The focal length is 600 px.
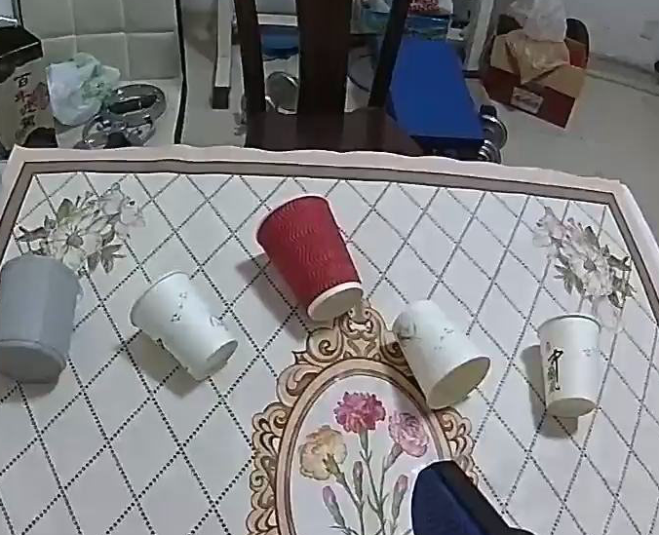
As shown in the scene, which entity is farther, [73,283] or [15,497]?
[73,283]

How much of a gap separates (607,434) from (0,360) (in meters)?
0.630

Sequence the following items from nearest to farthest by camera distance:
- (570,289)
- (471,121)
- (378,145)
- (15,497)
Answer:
(15,497) → (570,289) → (378,145) → (471,121)

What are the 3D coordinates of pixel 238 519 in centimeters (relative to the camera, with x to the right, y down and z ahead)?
(-7.0, 21.8, 48.2)

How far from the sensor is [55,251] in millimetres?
639

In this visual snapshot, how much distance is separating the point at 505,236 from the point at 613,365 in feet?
0.703

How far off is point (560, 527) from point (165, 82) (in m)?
1.304

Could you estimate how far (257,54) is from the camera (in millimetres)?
1294

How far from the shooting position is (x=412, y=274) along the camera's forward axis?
68.9 centimetres

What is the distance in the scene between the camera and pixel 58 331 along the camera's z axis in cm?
51.6

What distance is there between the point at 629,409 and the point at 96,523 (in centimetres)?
57.2

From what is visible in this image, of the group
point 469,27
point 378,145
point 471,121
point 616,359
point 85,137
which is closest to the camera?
point 616,359

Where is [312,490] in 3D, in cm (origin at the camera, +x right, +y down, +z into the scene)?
(-0.8, 19.7, 50.9)

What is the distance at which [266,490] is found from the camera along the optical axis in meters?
0.504

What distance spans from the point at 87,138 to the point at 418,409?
1.003 meters

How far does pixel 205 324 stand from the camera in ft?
1.772

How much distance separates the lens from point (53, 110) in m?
1.165

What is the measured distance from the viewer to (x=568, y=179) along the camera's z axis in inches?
33.55

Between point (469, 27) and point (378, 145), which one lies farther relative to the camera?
point (469, 27)

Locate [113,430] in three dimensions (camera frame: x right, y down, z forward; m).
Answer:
(-0.196, 0.153, 0.515)

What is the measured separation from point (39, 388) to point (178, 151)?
1.249ft

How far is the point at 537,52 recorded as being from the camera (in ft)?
6.898

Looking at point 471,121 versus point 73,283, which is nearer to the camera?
point 73,283
